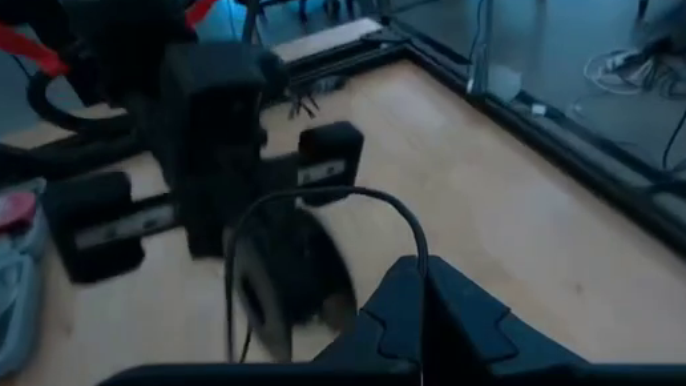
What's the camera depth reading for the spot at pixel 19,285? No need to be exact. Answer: 16 inches
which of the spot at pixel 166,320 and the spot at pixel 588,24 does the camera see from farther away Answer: The spot at pixel 588,24
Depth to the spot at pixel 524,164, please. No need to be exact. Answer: 18 inches
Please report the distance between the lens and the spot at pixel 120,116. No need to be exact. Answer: 25 inches
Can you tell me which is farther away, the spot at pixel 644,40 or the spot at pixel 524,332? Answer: The spot at pixel 644,40
